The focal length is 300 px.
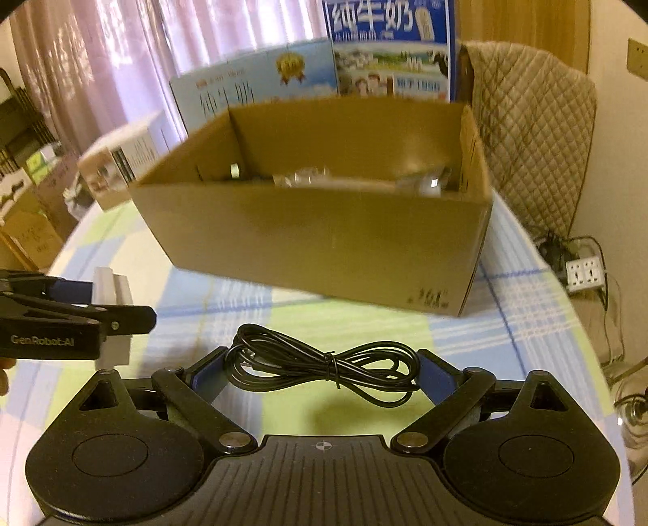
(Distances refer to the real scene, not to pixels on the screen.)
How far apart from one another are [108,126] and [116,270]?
1.449m

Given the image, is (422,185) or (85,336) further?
(422,185)

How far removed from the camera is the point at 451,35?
31.9cm

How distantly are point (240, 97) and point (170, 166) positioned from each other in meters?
0.209

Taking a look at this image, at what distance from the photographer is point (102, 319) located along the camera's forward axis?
0.135 meters

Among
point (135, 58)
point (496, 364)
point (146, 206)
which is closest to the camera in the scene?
point (496, 364)

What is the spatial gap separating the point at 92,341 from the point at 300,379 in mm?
109

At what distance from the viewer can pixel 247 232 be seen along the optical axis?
0.827 ft

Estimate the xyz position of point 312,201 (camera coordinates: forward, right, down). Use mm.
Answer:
(204, -7, -54)

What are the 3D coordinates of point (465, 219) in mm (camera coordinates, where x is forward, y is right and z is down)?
(175, 90, -39)

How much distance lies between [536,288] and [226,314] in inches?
12.87

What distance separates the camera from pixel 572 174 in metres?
0.565

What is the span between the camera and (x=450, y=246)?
0.645ft

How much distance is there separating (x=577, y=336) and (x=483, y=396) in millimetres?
248

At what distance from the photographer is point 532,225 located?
2.278ft

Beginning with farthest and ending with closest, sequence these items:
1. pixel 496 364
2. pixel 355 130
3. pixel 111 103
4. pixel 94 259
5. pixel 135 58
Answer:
pixel 111 103 > pixel 135 58 > pixel 94 259 > pixel 355 130 > pixel 496 364

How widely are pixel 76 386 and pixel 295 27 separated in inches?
57.07

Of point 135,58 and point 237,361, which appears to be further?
point 135,58

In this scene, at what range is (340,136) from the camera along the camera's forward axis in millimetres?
374

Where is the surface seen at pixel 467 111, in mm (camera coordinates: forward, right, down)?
(271, 159, -188)

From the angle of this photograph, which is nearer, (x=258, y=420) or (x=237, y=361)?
(x=237, y=361)

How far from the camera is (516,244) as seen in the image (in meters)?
0.304

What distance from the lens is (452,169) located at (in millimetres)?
349
